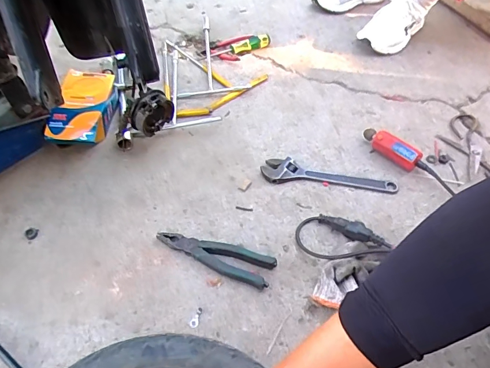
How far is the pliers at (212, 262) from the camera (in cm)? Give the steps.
Edge pixels: (161, 232), (272, 269)
Real size across the view ~ 18.1 cm
Size in the image = sqrt((272 - 161)**2 + (269 - 232)**2) = 117 px
Focal length ~ 390 px
Depth = focal length * real size / size in the image = 390 * 18.1 / 117 = 60.3 cm
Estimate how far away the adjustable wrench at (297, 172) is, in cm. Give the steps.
Edge pixels: (261, 170), (395, 183)
Real size across the view ~ 25.3 cm
Size in the image = sqrt((395 - 261)**2 + (183 - 170)**2) = 135 px
Depth = focal length * real size / size in the image = 390 * 25.3 / 135 = 73.1 cm
